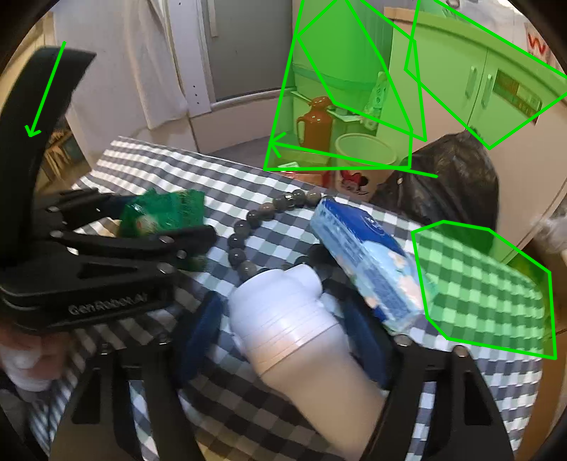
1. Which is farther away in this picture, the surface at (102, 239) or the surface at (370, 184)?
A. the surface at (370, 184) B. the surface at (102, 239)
A. the surface at (370, 184)
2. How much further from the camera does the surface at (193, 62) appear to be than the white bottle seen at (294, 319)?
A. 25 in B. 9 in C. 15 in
A. 25 in
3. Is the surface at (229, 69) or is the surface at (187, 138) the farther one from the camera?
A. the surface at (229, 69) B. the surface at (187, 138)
B. the surface at (187, 138)
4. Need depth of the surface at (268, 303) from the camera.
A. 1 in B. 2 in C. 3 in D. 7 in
C. 3 in
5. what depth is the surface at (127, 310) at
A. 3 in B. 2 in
A. 3 in
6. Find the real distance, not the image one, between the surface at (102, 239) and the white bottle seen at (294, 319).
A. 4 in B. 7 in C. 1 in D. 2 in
A. 4 in
